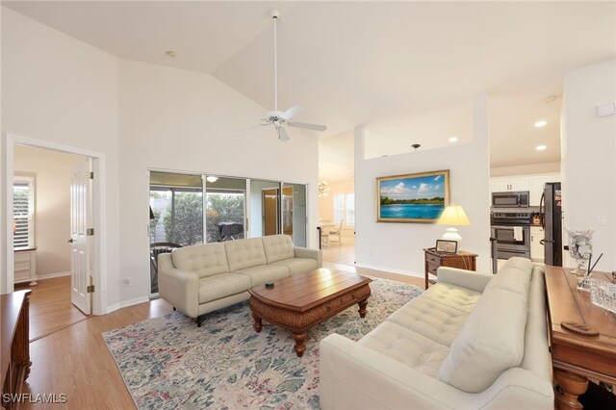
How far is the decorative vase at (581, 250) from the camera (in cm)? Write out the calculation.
Edges: (579, 230), (579, 275)
Real size ≈ 29.2 cm
Apparent size = 275 − 230 = 45 px
Focal length ≈ 250 px
Distance from the camera = focal length × real size ÷ apparent size = 250 × 29.2 ÷ 45 = 162.2 cm
